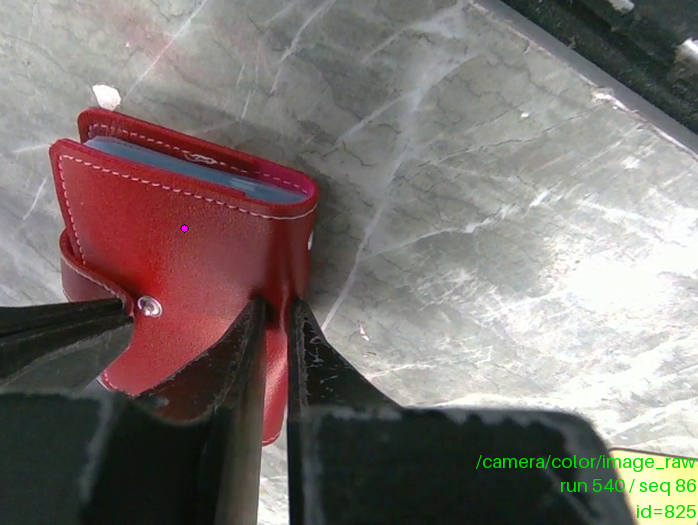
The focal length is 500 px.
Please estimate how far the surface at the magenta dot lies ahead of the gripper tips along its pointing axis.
7 millimetres

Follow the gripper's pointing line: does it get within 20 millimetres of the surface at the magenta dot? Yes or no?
no

